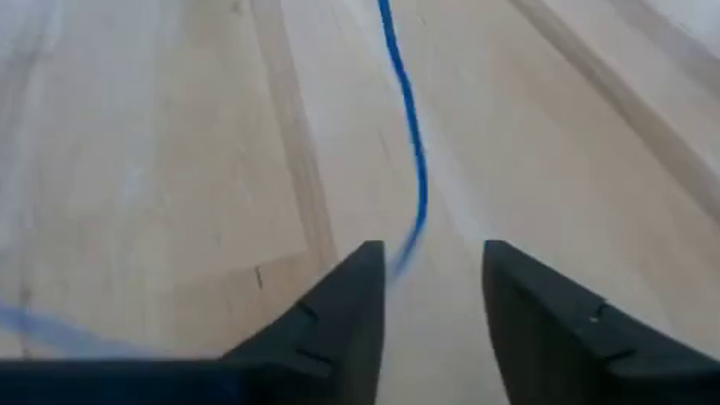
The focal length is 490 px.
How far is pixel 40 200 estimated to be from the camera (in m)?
0.166

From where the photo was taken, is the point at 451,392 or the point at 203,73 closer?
the point at 451,392

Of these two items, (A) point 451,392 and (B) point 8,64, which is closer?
(A) point 451,392

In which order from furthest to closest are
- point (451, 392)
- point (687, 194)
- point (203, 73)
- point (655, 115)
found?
point (203, 73) > point (655, 115) > point (687, 194) > point (451, 392)

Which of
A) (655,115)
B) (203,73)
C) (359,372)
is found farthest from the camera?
(203,73)

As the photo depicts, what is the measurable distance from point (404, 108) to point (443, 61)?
0.107 ft

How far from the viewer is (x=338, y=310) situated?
0.234 ft

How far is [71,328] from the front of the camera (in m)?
0.136

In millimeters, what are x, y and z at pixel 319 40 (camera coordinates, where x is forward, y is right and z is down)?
(212, -17, -71)

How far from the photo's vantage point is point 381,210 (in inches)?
5.98

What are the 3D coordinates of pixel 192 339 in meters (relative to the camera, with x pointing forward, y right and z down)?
(0.131, -0.043, 0.035)

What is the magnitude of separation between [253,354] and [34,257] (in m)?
0.124

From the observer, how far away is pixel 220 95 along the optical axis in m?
0.192

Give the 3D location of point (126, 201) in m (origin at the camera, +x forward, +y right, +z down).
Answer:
(0.163, -0.075, 0.000)

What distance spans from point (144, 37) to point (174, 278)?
0.133 m

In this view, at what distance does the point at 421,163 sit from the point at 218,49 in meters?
0.110

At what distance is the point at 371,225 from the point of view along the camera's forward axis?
149mm

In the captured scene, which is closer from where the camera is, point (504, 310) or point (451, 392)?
point (504, 310)

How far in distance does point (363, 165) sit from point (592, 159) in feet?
0.252

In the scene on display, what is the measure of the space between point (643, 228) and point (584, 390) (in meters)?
0.097

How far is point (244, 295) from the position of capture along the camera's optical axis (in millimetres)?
138

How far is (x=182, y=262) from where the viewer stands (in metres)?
0.146

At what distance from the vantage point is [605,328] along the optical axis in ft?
0.213
